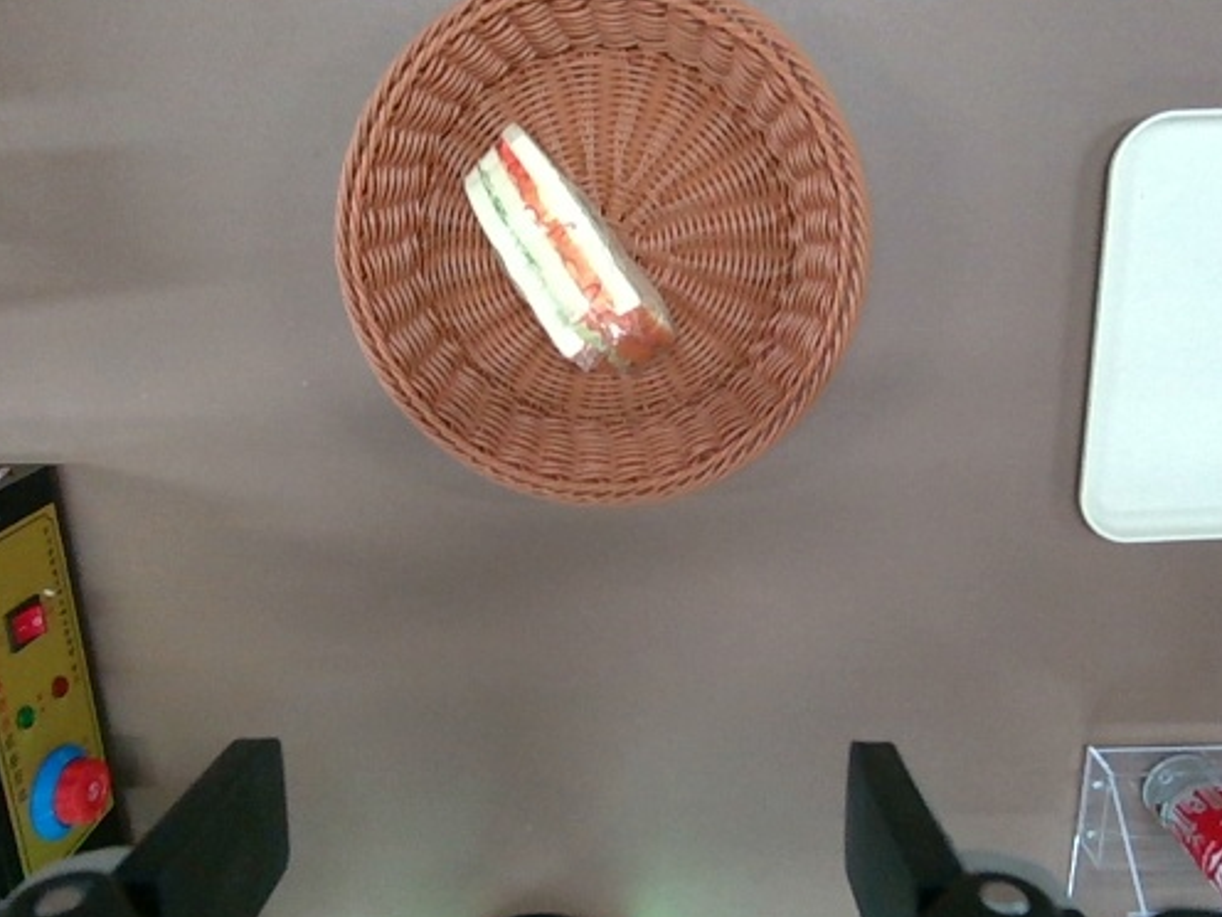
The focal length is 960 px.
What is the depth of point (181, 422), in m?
0.612
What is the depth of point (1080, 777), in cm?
67.8
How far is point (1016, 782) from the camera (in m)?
0.680
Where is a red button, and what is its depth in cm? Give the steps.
Position in the image: (82, 794)
Opposite edges: (82, 758), (82, 824)
Span in pixels = 824 - 758 = 66 px
Physical span ~ 4.4 cm
Depth = focal length * physical span / span in pixels = 960 * 4.4 / 66 = 64.0 cm
